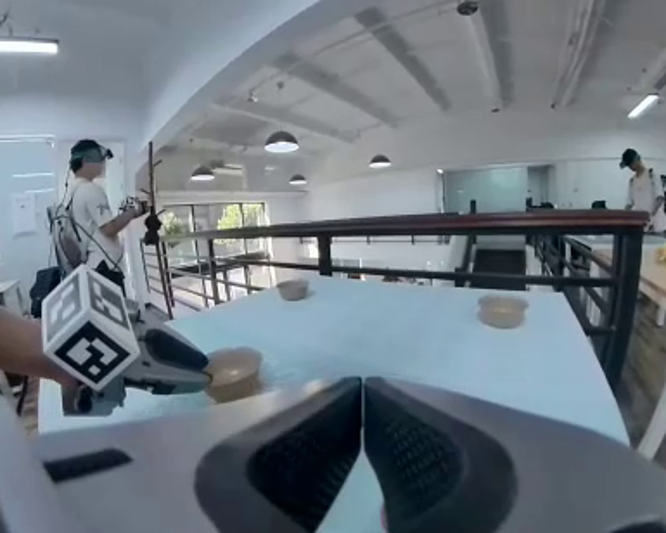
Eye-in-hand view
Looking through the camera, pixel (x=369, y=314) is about 68.8 cm away.
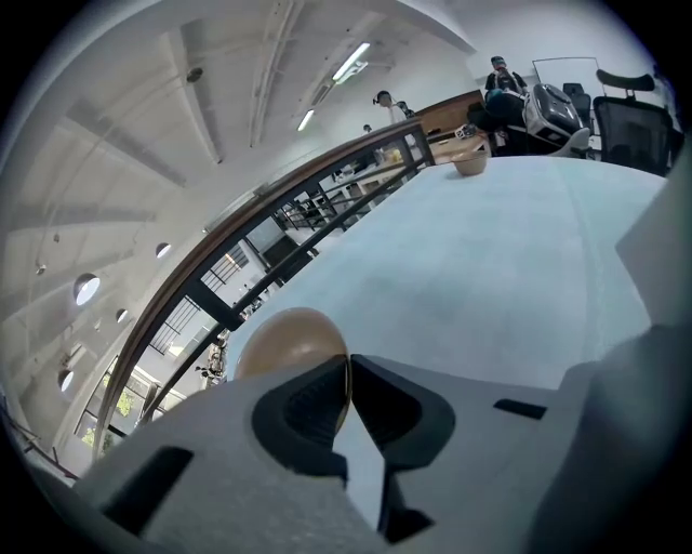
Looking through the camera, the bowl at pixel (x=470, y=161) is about 34.6 cm away.
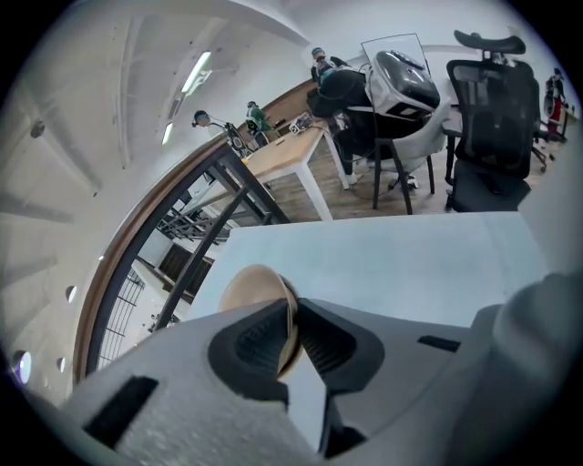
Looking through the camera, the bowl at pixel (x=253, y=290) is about 13.7 cm away.
